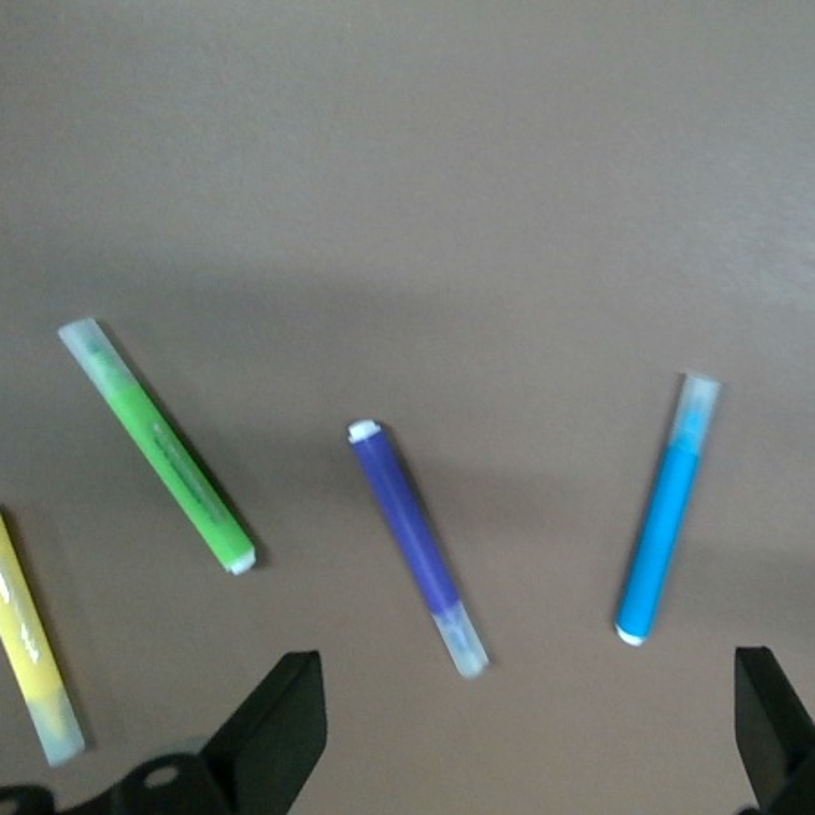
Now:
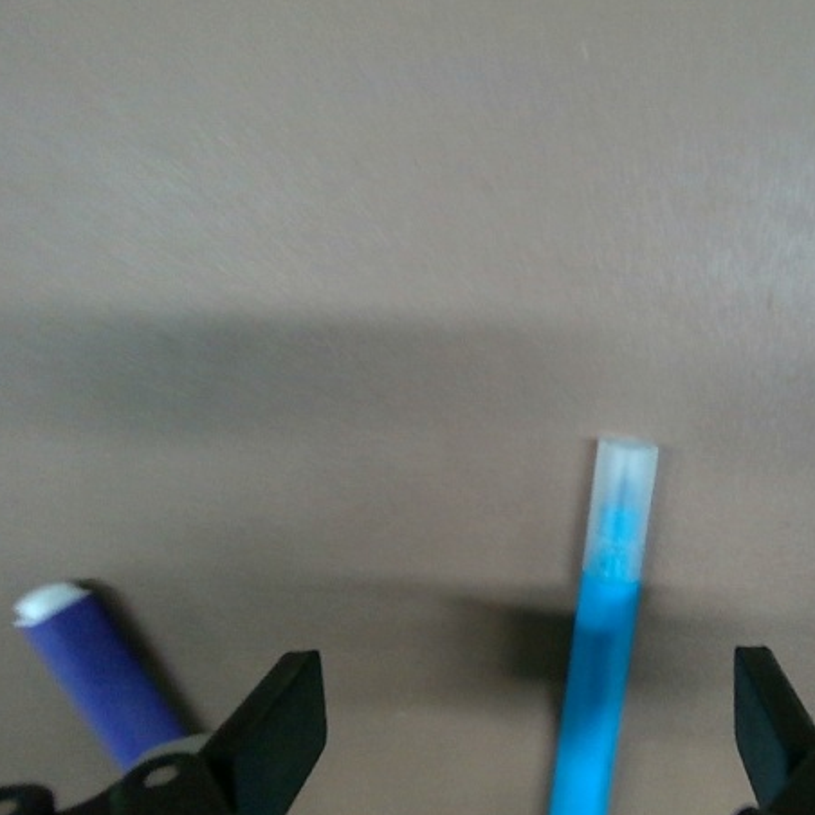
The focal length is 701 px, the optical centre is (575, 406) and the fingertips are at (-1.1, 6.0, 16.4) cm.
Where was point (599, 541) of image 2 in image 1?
[680, 429]
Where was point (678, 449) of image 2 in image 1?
[731, 385]
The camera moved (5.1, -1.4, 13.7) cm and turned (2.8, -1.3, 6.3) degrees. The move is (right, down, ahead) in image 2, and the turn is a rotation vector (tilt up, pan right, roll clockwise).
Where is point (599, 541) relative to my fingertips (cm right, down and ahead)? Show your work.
Match in image 1: (680, 429)
Lens distortion: small
Without the rotation = (680, 429) rotated by (-2.8, 1.3, -6.3) degrees = (700, 451)
Shift in x = 700 - 599 = 101 px
Pixels from centre = 700 - 575 = 125 px
Depth = (focal length * move right - pixels from centre * move ahead) / shift = (701 * 5.1 - 125 * 13.7) / 101 = (3575.1 - 1712.5) / 101 = 1862.6 / 101 = 18.4 cm
Right of the camera = (x - centre x) * depth / focal length = (599 - 575) * 18.4 / 701 = 0.6 cm
Down from the camera = (y - centre y) * depth / focal length = (541 - 406) * 18.4 / 701 = 3.5 cm
From the fingertips = (right, down, depth) - fingertips = (0.6, 3.5, 18.4) - (-1.1, 6.0, 16.4) = (1.7, -2.5, 2.0) cm
Is that point where the fingertips would close? no
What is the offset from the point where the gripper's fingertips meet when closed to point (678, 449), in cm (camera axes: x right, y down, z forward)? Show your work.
Match in image 1: (731, 385)
Lens distortion: small
Without the rotation = (731, 385) rotated by (-2.8, 1.3, -6.3) degrees = (746, 401)
Shift in x = 746 - 678 = 68 px
Pixels from centre = 746 - 575 = 171 px
Depth = (focal length * move right - pixels from centre * move ahead) / shift = (701 * 5.1 - 171 * 13.7) / 68 = (3575.1 - 2342.7) / 68 = 1232.4 / 68 = 18.1 cm
Right of the camera = (x - centre x) * depth / focal length = (678 - 575) * 18.1 / 701 = 2.7 cm
Down from the camera = (y - centre y) * depth / focal length = (449 - 406) * 18.1 / 701 = 1.1 cm
From the fingertips = (right, down, depth) - fingertips = (2.7, 1.1, 18.1) - (-1.1, 6.0, 16.4) = (3.8, -4.9, 1.7) cm
Is that point where the fingertips would close? no
